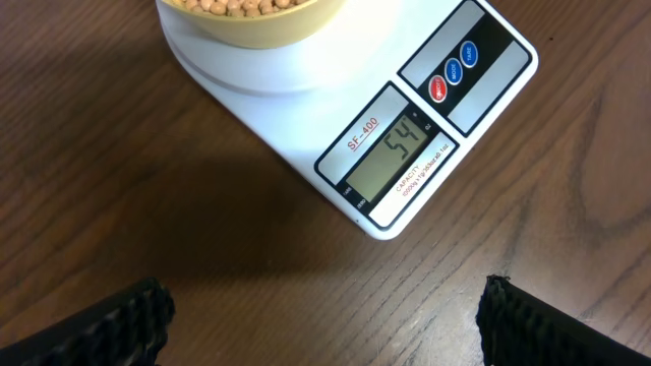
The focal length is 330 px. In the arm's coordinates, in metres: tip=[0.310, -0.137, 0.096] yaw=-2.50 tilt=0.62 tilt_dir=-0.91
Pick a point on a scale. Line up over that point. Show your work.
Scale: pixel (371, 101)
Spot straight below the gripper: (329, 268)
Gap right in the image ≈ 0.023 m
Gap up in the image ≈ 0.095 m
Image right, in the arm's axes = (cos(yaw), sin(yaw)) = (cos(-2.50), sin(-2.50)) = (-0.801, -0.598)
Image up, in the arm's axes = (-sin(yaw), cos(yaw)) = (0.598, -0.801)
Move = gap right × image right + gap up × image up = 0.023 × (-0.801, -0.598) + 0.095 × (0.598, -0.801) = (0.038, -0.090) m
New position = tip + move = (0.310, -0.137) + (0.038, -0.090) = (0.348, -0.227) m
Length of the move = √(0.038² + (-0.090)²) = 0.098 m
Lined up before moving (within 0.02 m)? 0.098 ≥ 0.02, so no
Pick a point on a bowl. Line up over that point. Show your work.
Bowl: pixel (277, 29)
Spot straight below the gripper: (329, 268)
Gap right in the image ≈ -0.024 m
Gap up in the image ≈ 0.110 m
Image right, in the arm's axes = (cos(yaw), sin(yaw)) = (cos(-2.50), sin(-2.50)) = (-0.801, -0.598)
Image up, in the arm's axes = (-sin(yaw), cos(yaw)) = (0.598, -0.801)
Move = gap right × image right + gap up × image up = -0.024 × (-0.801, -0.598) + 0.110 × (0.598, -0.801) = (0.085, -0.074) m
New position = tip + move = (0.310, -0.137) + (0.085, -0.074) = (0.395, -0.211) m
Length of the move = √(0.085² + (-0.074)²) = 0.113 m
Lined up before moving (within 0.02 m)? 0.113 ≥ 0.02, so no
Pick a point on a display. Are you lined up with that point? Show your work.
Display: pixel (388, 158)
Spot straight below the gripper: (329, 268)
Gap right in the image ≈ 0.033 m
Gap up in the image ≈ 0.063 m
Image right, in the arm's axes = (cos(yaw), sin(yaw)) = (cos(-2.50), sin(-2.50)) = (-0.801, -0.598)
Image up, in the arm's axes = (-sin(yaw), cos(yaw)) = (0.598, -0.801)
Move = gap right × image right + gap up × image up = 0.033 × (-0.801, -0.598) + 0.063 × (0.598, -0.801) = (0.011, -0.070) m
New position = tip + move = (0.310, -0.137) + (0.011, -0.070) = (0.321, -0.207) m
Length of the move = √(0.011² + (-0.070)²) = 0.071 m
Lined up (within 0.02 m)? 0.071 ≥ 0.02, so no
